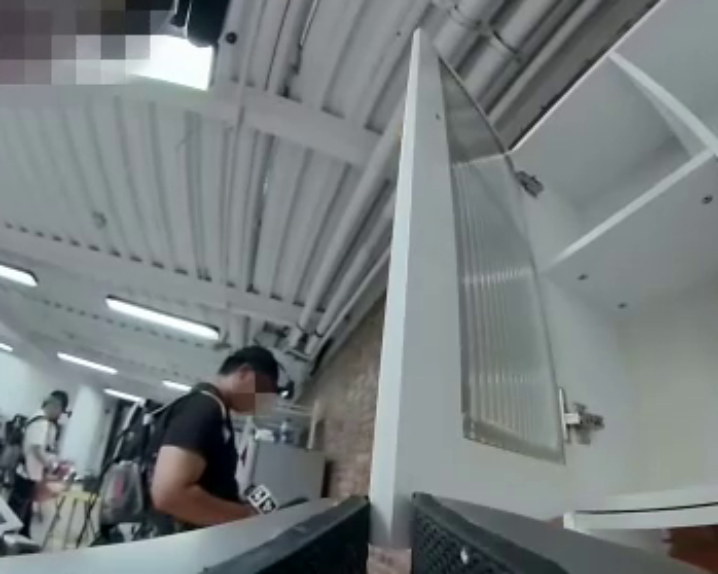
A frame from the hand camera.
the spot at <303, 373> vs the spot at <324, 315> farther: the spot at <303, 373>
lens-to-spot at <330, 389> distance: 266 centimetres
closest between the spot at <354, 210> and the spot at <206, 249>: the spot at <354, 210>
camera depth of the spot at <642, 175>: 49 centimetres
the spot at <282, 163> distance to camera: 184 centimetres
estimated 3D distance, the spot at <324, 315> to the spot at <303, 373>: 145 centimetres
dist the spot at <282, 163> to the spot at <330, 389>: 187 centimetres
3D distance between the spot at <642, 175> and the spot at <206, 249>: 278 centimetres
